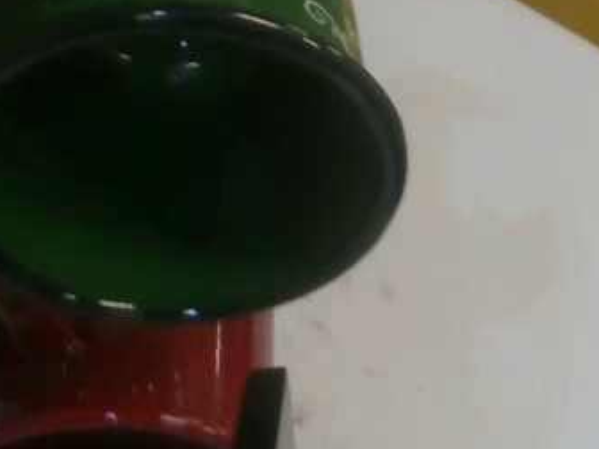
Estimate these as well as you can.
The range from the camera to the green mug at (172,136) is 26.5cm.
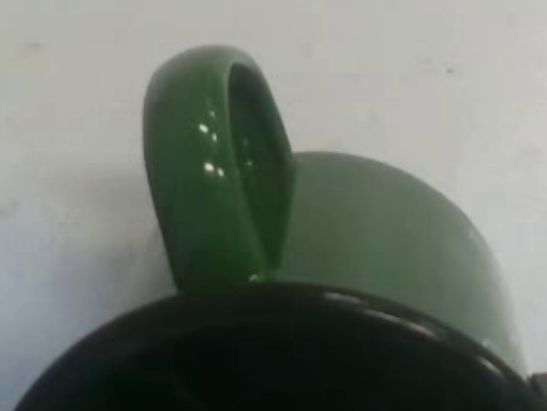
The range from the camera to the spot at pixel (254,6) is 29.8cm.
